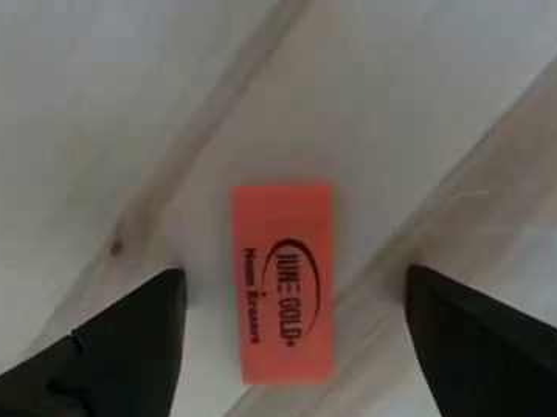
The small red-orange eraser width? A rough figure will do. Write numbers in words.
nineteen millimetres
